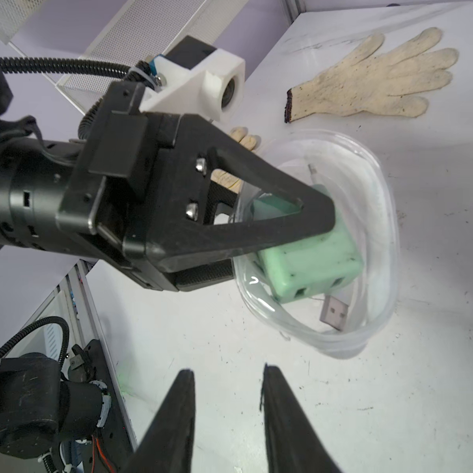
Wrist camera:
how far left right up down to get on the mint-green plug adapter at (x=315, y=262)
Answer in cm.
right 3.8 and up 2.5
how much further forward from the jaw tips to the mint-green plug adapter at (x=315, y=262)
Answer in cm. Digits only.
3.6
